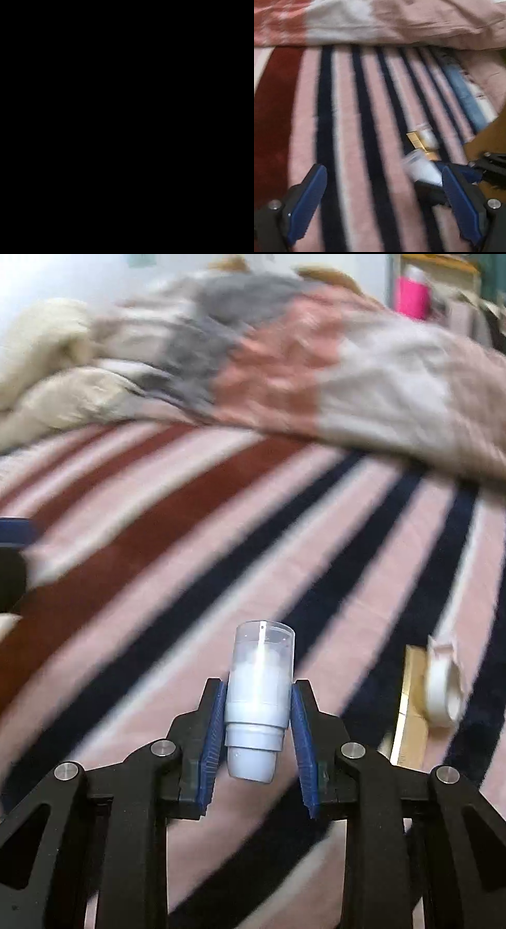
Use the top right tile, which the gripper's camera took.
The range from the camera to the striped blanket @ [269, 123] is 23.4 centimeters.
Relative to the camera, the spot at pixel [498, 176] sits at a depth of 16.1 centimeters.
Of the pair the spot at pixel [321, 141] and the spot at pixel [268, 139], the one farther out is the spot at pixel [321, 141].
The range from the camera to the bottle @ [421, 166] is 19.5 centimeters.
